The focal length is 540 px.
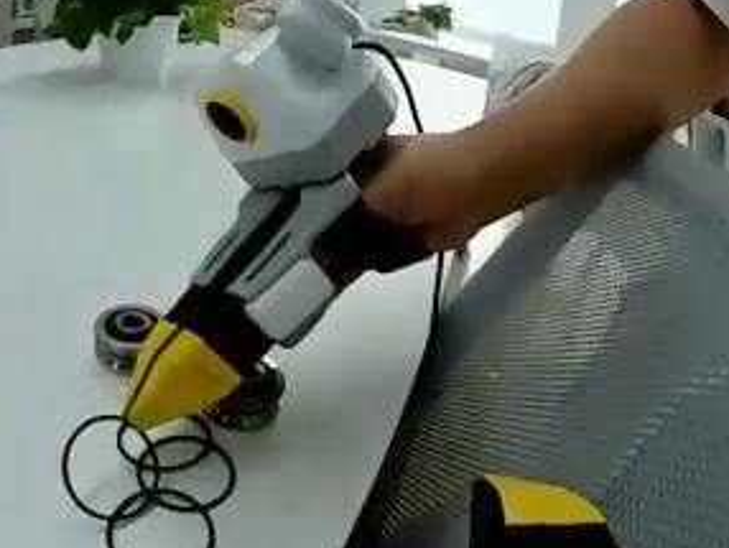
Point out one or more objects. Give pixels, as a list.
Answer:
- mesh chair [633,360]
- rings [151,490]

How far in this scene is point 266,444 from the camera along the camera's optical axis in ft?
0.820

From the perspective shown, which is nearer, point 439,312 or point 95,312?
point 95,312

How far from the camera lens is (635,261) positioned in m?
0.250

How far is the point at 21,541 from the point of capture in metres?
0.162

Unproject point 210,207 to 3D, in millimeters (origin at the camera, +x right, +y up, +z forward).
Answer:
(-136, 59, 463)

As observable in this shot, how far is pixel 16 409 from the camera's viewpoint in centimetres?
21.6

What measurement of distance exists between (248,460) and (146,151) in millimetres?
436

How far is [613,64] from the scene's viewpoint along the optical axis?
0.920 feet

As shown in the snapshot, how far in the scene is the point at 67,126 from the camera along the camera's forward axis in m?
0.591

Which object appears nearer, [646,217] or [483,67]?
[646,217]

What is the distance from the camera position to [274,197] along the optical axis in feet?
0.837

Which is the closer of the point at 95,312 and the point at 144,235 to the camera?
the point at 95,312

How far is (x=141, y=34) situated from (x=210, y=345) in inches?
31.48

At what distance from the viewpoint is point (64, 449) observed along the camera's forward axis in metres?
0.207

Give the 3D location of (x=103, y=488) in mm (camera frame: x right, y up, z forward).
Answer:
(-106, -95, 199)

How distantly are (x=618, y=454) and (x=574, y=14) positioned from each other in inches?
241.45

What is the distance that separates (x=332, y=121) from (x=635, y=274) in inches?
6.51
